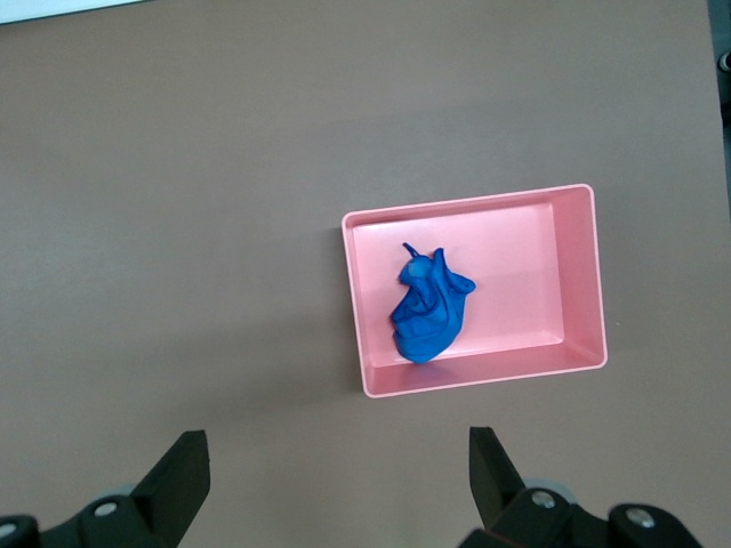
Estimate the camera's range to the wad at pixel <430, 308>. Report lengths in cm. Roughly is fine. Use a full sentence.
From the viewpoint of this photo, the wad at pixel <430, 308> is 62 centimeters away.
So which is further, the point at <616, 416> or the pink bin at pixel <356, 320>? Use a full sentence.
Of the pair the point at <616, 416> and the pink bin at pixel <356, 320>, the one farther out is the point at <616, 416>.
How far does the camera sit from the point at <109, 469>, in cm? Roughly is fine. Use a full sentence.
The point at <109, 469> is at a depth of 68 centimeters.
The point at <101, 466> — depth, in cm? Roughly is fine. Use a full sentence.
In this image, the depth of the point at <101, 466> is roughly 68 centimeters.
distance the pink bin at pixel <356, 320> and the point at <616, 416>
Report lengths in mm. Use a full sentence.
The pink bin at pixel <356, 320> and the point at <616, 416> sit about 441 millimeters from each other.
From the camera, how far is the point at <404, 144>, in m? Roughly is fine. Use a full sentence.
In this image, the depth of the point at <404, 144> is roughly 0.64 meters.
